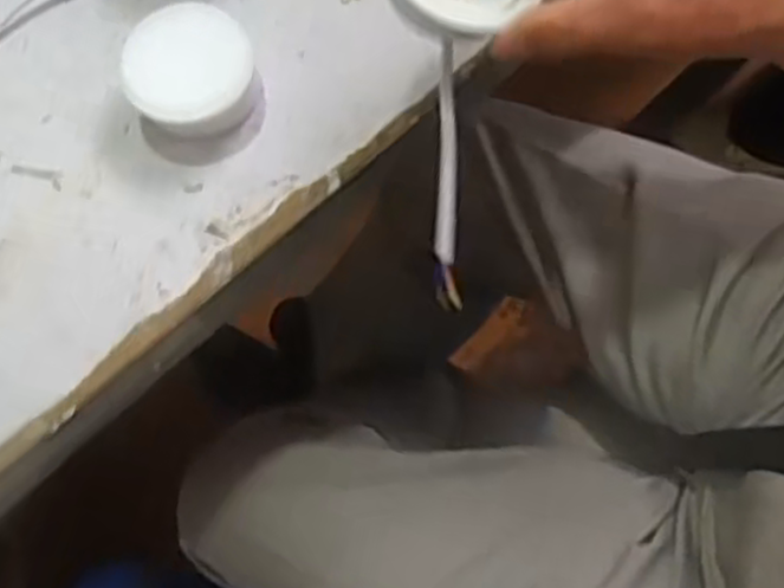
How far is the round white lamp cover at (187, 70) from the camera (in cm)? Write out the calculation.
Endpoints: (187, 1), (187, 139)
Physical span ≈ 6.7 cm
Span in the image = 139 - 1 = 138 px
Focal length ≈ 890 px
Depth = focal length * physical span / span in the image = 890 * 6.7 / 138 = 43.2 cm
